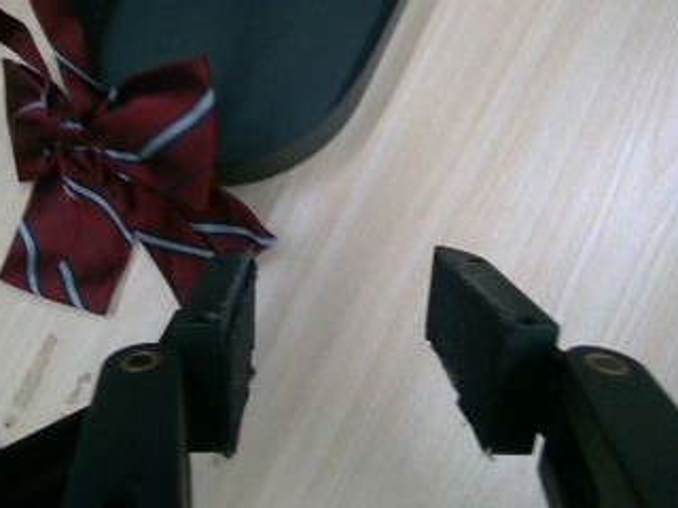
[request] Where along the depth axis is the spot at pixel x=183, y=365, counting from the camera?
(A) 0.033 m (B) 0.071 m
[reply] B
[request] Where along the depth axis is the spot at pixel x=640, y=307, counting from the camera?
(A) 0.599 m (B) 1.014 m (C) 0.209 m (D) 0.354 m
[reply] C
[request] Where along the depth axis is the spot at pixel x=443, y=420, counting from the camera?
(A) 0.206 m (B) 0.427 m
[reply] A
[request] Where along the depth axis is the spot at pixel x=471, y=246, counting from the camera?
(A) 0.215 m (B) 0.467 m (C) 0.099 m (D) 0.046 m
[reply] A
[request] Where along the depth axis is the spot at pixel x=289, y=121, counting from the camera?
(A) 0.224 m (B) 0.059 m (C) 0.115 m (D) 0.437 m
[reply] A
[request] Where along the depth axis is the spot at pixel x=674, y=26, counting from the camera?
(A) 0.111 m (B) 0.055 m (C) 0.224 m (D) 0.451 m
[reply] C
